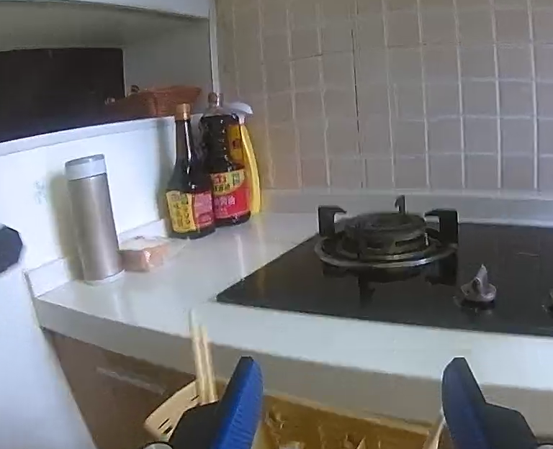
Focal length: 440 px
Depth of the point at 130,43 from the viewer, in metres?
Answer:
1.156 m from the camera.
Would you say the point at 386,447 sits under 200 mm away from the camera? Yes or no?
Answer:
No
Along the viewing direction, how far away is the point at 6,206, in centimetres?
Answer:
Looks like 62.1 cm.
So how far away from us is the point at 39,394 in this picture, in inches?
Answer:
The depth is 25.9 in.
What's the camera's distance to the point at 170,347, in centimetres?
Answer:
Close to 48.8 cm.
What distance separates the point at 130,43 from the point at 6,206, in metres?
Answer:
They're about 0.719 m apart.
